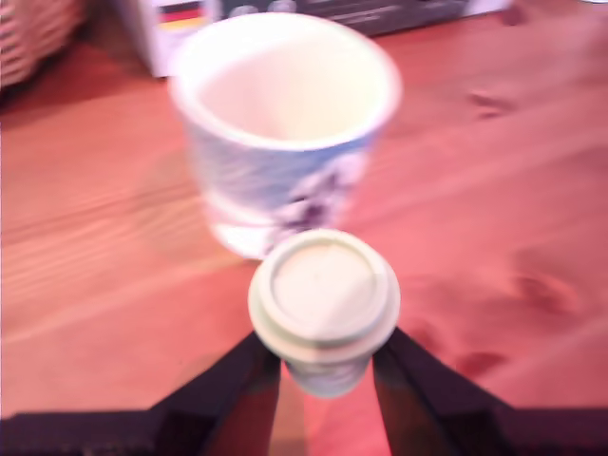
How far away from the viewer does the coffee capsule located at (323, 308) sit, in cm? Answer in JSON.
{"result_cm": 9.2}
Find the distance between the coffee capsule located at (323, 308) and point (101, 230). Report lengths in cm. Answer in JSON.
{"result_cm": 15.3}
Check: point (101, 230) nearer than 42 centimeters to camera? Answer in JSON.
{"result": true}
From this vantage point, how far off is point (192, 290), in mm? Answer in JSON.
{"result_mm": 193}
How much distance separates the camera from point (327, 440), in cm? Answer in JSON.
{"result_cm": 16.3}
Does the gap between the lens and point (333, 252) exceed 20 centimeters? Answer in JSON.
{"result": false}
